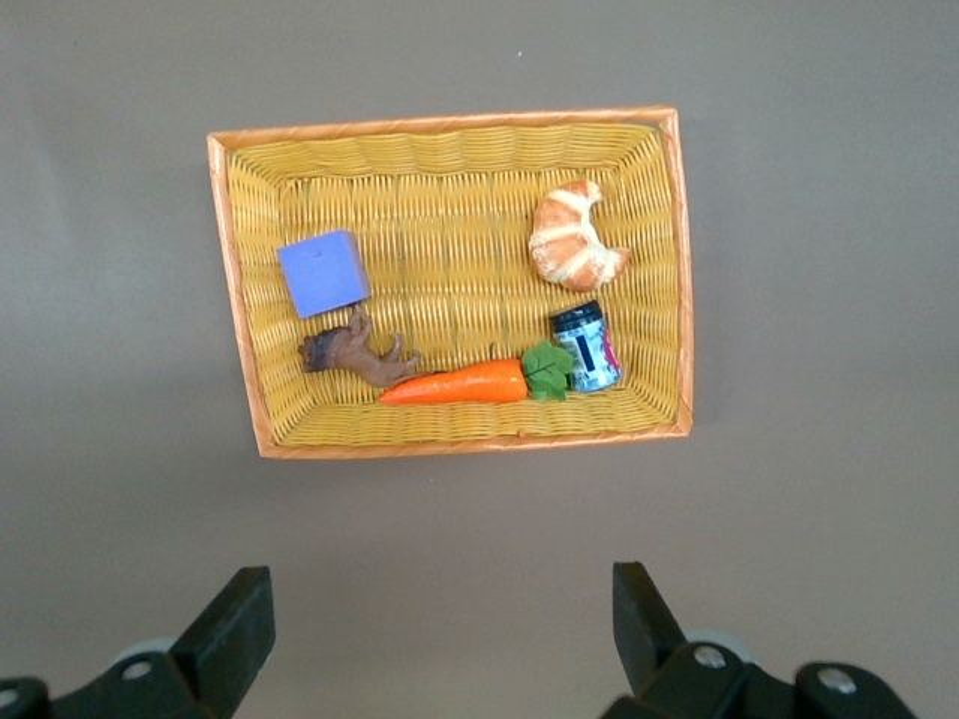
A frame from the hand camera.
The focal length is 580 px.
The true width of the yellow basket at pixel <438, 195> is 0.398 m.
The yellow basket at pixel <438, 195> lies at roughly 0.544 m from the camera.
